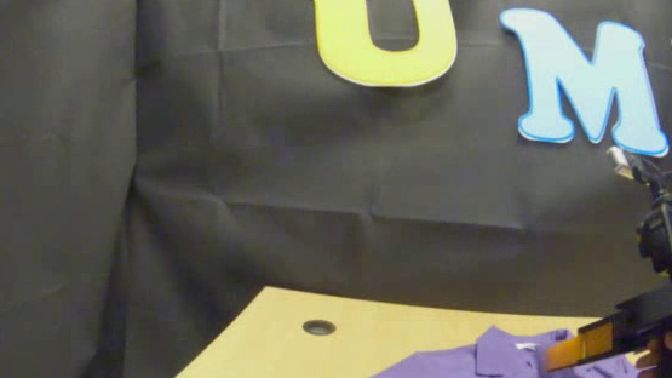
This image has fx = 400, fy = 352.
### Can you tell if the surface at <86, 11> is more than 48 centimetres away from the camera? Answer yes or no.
yes

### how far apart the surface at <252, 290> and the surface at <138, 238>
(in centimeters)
Looks like 39.0 centimetres.

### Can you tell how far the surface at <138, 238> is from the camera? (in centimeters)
About 98.9 centimetres from the camera.

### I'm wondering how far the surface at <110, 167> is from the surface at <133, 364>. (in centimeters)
It's about 74.6 centimetres.

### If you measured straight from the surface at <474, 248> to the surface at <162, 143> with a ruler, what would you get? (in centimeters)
85.4 centimetres

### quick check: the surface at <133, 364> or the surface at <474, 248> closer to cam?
Pretty sure it's the surface at <474, 248>.

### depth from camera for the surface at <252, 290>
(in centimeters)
Roughly 90.8 centimetres from the viewpoint.

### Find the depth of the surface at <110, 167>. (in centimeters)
I'd estimate 94.8 centimetres.

